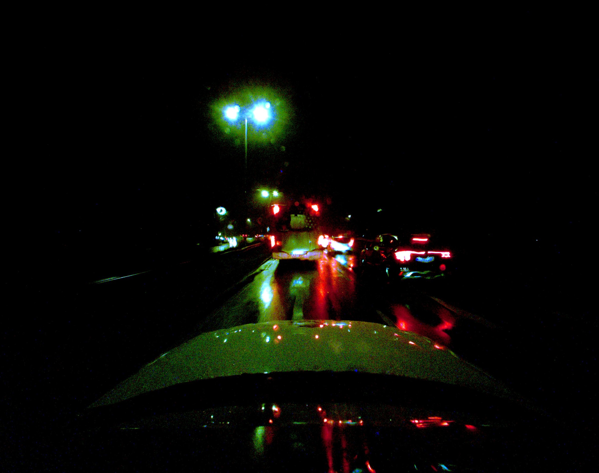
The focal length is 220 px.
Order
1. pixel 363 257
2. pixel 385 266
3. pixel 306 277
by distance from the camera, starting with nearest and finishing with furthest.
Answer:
pixel 385 266
pixel 363 257
pixel 306 277

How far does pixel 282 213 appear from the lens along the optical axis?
1086cm

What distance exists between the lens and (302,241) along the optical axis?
10849mm

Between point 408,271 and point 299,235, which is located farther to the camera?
point 299,235

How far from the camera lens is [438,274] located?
5926 millimetres

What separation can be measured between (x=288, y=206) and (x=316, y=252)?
258cm

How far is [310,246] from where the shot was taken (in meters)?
10.9

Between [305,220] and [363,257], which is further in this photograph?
[305,220]

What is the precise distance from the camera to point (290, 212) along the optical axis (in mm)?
10888

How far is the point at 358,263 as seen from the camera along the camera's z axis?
11.9 metres

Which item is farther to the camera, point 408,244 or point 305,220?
point 305,220

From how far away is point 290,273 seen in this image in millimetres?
10915

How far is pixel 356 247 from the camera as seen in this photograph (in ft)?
58.6

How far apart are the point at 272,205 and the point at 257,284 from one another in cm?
467

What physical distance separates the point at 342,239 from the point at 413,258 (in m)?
12.1

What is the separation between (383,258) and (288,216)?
17.4 ft

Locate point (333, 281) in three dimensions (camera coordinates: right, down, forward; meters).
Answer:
(0.97, 1.50, 7.29)

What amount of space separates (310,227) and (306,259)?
1537 mm

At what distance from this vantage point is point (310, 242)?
35.7 ft

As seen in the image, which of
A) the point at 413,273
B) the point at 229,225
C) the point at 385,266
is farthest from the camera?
the point at 229,225

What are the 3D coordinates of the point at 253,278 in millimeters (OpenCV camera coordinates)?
(-1851, 1565, 8274)

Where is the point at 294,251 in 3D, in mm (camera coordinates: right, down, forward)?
(-470, 767, 10908)

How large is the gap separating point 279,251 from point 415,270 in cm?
641
